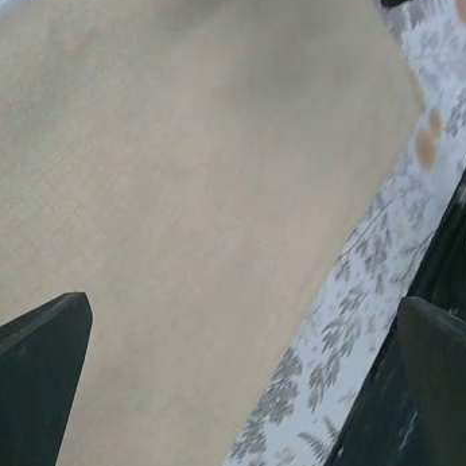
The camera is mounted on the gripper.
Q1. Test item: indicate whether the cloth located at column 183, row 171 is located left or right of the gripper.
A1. left

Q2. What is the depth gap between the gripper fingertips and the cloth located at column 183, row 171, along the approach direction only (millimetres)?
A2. 141

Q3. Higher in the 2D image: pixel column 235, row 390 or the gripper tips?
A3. the gripper tips

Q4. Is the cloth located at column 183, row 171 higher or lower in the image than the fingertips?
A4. higher

